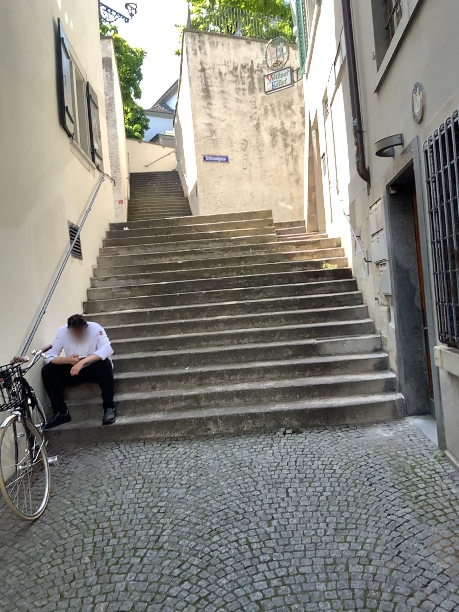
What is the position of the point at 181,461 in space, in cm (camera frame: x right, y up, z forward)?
(-39, -126, 408)

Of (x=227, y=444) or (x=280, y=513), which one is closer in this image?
(x=280, y=513)

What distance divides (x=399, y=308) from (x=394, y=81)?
1.99m

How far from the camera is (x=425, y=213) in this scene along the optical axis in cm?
328

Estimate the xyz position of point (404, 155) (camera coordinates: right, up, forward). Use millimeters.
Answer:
(1324, 1135, 3891)

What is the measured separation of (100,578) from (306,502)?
1.31 m

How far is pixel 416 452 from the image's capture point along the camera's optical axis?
381cm

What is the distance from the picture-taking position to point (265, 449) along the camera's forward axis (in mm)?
4195

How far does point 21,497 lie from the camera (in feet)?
11.6

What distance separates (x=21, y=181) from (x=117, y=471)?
9.14 feet

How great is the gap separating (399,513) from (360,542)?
0.37m

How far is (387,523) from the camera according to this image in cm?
288

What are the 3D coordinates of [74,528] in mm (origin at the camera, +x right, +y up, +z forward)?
(-962, -1380, 3141)

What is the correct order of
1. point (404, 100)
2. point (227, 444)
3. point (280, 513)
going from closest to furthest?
point (280, 513) < point (404, 100) < point (227, 444)

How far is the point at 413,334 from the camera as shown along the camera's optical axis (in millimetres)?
4707

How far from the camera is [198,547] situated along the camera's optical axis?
112 inches

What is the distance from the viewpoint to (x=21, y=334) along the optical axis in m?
4.67

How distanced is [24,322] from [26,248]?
698 millimetres

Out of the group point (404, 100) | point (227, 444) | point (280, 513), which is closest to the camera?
point (280, 513)

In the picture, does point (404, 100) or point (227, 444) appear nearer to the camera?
point (404, 100)

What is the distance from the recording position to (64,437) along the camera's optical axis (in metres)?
4.72

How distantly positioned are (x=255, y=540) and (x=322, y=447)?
1.40 metres
